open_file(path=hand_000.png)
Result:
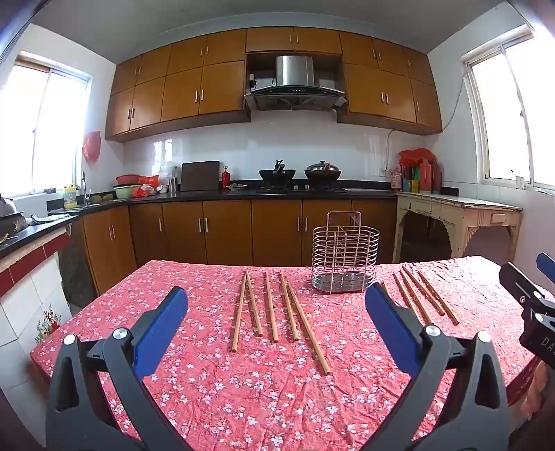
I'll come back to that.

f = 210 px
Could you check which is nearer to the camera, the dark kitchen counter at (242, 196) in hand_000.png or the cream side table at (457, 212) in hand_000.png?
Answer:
the cream side table
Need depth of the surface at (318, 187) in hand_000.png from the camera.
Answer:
1.79 meters
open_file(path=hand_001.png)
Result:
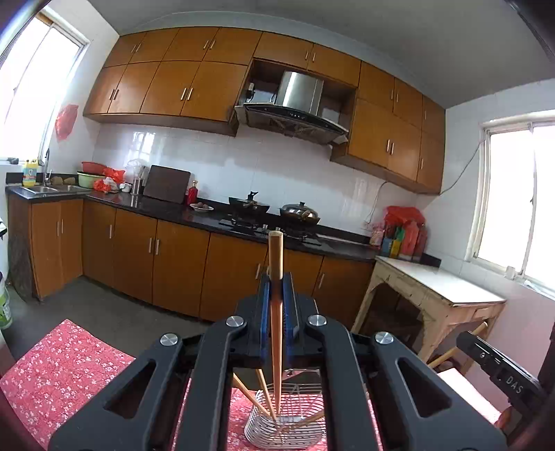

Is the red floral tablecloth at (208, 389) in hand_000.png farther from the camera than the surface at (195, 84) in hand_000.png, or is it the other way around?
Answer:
the surface at (195, 84) in hand_000.png
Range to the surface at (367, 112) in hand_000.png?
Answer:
1.57 meters
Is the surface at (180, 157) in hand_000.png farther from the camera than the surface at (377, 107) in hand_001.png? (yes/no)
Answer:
yes
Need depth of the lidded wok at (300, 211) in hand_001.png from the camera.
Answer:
1.53 meters
